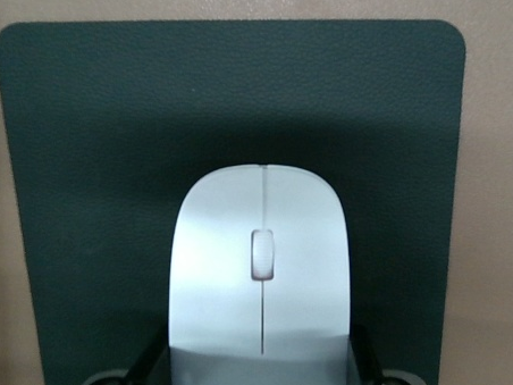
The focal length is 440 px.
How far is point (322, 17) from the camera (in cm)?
14.9
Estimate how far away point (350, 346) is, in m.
0.138
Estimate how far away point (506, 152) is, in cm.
16.1
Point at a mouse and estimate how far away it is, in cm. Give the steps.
Location: (259, 302)
Endpoints: (168, 306), (348, 306)
Apparent span = 348 − 168 = 180 px
Actual span ≈ 5.7 cm
Distance = focal length × actual span / apparent span = 440 × 5.7 / 180 = 13.9 cm
